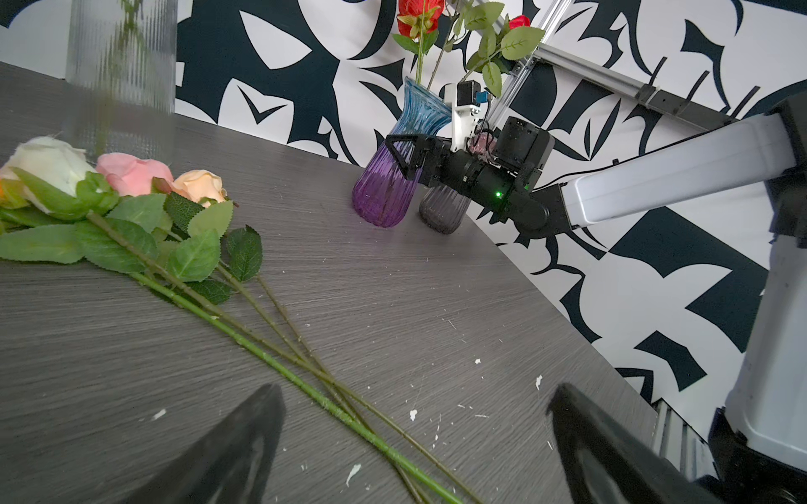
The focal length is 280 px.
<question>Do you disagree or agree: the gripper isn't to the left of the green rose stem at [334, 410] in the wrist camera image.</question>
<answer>Agree.</answer>
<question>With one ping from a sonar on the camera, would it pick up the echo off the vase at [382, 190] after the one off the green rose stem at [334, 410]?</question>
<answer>Yes.</answer>
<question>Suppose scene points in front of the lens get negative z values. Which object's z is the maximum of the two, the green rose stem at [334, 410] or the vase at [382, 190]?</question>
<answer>The green rose stem.</answer>
